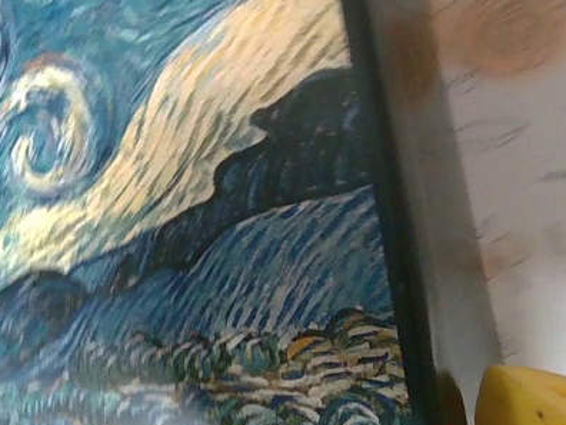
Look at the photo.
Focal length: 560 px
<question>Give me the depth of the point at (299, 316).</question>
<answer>roughly 95 mm</answer>
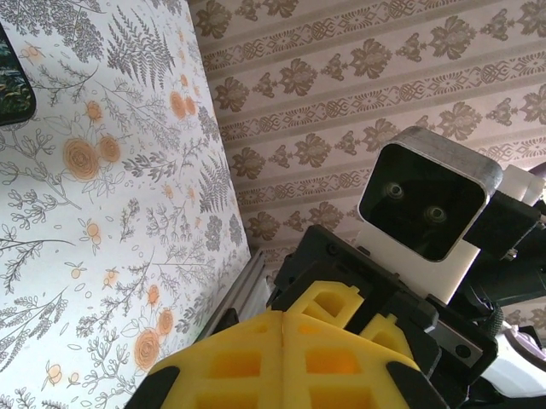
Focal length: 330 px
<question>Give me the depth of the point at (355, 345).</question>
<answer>roughly 70 mm</answer>
